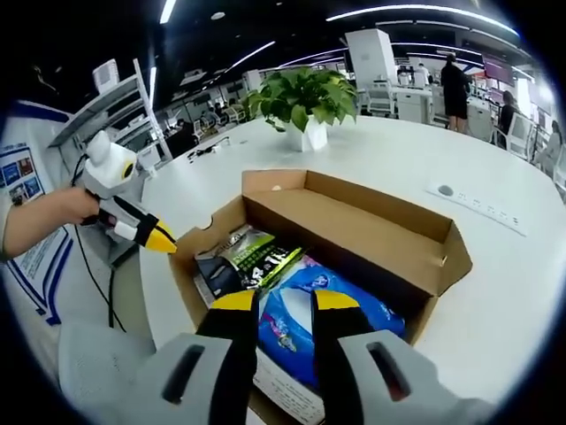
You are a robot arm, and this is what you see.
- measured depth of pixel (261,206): 26.1 cm.
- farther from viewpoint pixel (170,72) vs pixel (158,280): Pixel (170,72).
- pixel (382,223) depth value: 25.0 cm.
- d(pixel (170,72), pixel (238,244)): 581.6 cm.
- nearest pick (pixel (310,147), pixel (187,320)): Pixel (187,320).
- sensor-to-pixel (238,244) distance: 26.9 cm.
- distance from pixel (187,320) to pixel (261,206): 21.8 cm.
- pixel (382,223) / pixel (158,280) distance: 43.2 cm.
